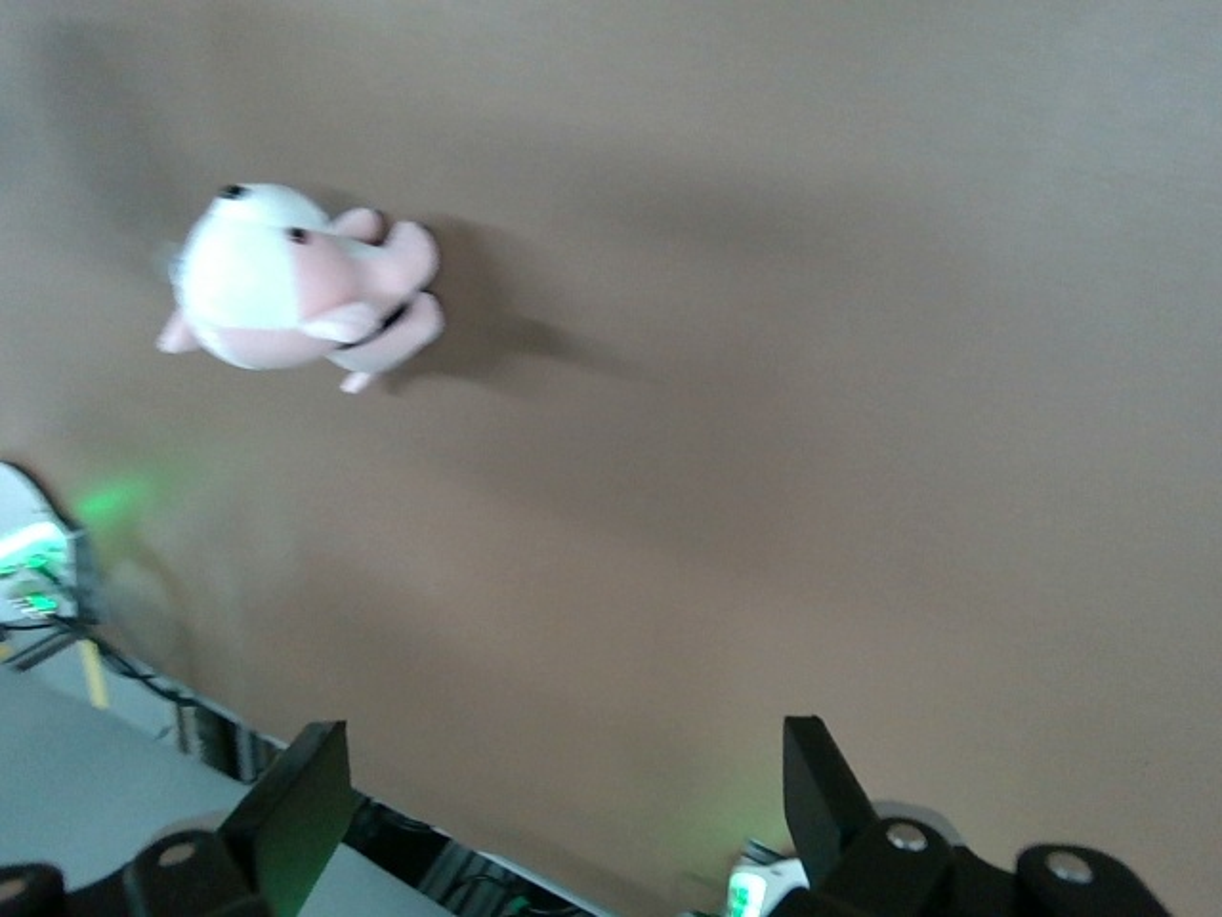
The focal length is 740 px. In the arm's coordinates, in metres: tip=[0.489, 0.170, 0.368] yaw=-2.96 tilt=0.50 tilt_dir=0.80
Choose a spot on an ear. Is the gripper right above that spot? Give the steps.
Ear: at (346, 323)
Where the gripper would land: (827, 346)
Gap right in the picture ≈ -0.267 m
Gap up in the picture ≈ 0.022 m
Picture right, in the arm's axes = (cos(yaw), sin(yaw)) = (cos(-2.96), sin(-2.96)) = (-0.984, -0.181)
Picture up, in the arm's axes = (-sin(yaw), cos(yaw)) = (0.181, -0.984)
Move = gap right * picture right + gap up * picture up = -0.267 * (-0.984, -0.181) + 0.022 * (0.181, -0.984) = (0.267, 0.027) m
New position = tip + move = (0.489, 0.170) + (0.267, 0.027) = (0.756, 0.197) m
Distance to move = sqrt(0.267^2 + 0.027^2) = 0.268 m
Lined up (within 0.02 m)? 0.268 >= 0.02, so no
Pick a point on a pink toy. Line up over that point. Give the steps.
Pink toy: at (281, 285)
Where the gripper would land: (827, 346)
Gap right in the picture ≈ -0.303 m
Gap up in the picture ≈ 0.044 m
Picture right, in the arm's axes = (cos(yaw), sin(yaw)) = (cos(-2.96), sin(-2.96)) = (-0.984, -0.181)
Picture up, in the arm's axes = (-sin(yaw), cos(yaw)) = (0.181, -0.984)
Move = gap right * picture right + gap up * picture up = -0.303 * (-0.984, -0.181) + 0.044 * (0.181, -0.984) = (0.306, 0.012) m
New position = tip + move = (0.489, 0.170) + (0.306, 0.012) = (0.795, 0.182) m
Distance to move = sqrt(0.306^2 + 0.012^2) = 0.306 m
Lined up before moving (within 0.02 m)? 0.306 >= 0.02, so no
